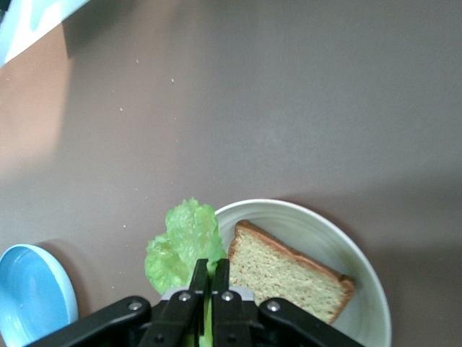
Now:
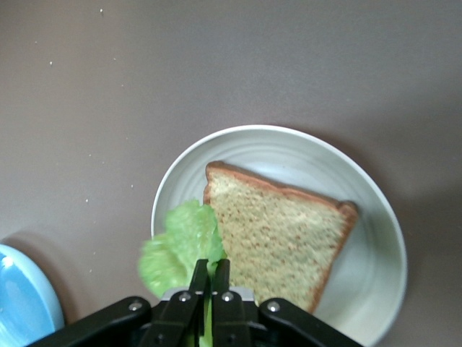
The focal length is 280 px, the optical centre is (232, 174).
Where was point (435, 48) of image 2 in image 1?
[433, 171]
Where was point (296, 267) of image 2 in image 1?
hidden
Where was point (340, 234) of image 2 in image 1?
[338, 303]
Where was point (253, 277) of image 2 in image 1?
hidden
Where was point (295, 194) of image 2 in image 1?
[306, 262]
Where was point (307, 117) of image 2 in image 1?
[325, 200]
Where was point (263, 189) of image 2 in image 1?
[280, 253]
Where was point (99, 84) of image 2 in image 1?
[158, 133]
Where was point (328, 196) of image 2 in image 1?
[332, 269]
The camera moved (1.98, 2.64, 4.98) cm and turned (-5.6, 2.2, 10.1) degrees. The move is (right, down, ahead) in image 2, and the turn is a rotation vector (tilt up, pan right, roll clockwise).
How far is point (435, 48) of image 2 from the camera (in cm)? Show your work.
Match in image 1: (433, 171)
Lens distortion: small
Without the rotation = (433, 171) rotated by (5.6, -2.2, -10.1) degrees = (413, 110)
Disparity in y = 110 - 48 = 62 px
Pixels from centre = 110 - 174 = -64 px
Depth = (focal length · move down - pixels from centre · move ahead) / disparity = (280 · 2.64 - (-64) · 4.98) / 62 = (739.2 - (-318.72)) / 62 = 1057.92 / 62 = 17.1 cm
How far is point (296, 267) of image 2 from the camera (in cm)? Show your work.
Match in image 1: hidden, so can't triangulate
Depth by eye ≈ 20.3 cm
